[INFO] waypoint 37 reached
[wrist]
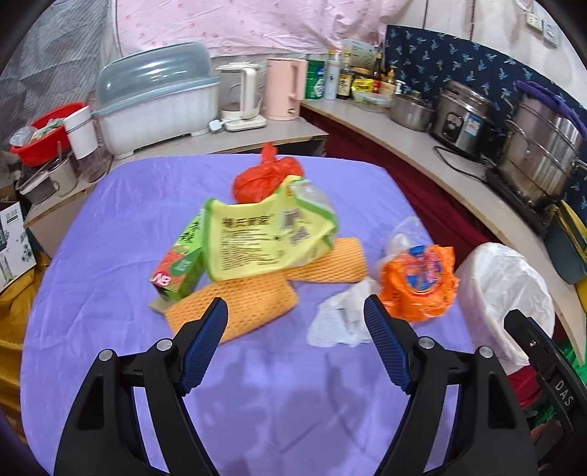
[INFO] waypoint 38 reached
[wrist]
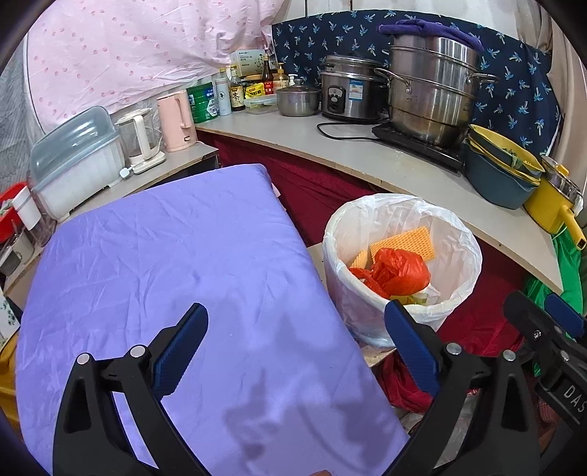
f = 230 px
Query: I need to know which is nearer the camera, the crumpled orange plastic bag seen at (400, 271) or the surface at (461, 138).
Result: crumpled orange plastic bag seen at (400, 271)
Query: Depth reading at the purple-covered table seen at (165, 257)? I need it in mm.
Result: 332
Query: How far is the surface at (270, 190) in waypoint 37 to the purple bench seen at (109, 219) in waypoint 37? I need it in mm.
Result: 289
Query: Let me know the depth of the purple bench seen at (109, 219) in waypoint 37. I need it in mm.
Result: 295
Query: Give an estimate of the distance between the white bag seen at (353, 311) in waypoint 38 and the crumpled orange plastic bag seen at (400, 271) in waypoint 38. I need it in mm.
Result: 87
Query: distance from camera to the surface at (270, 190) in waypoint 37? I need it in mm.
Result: 303
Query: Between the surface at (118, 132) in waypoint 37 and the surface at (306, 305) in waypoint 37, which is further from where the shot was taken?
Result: surface at (118, 132) in waypoint 37
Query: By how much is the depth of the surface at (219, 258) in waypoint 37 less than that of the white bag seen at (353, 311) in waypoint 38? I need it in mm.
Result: 85
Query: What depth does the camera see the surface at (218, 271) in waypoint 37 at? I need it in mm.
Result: 211
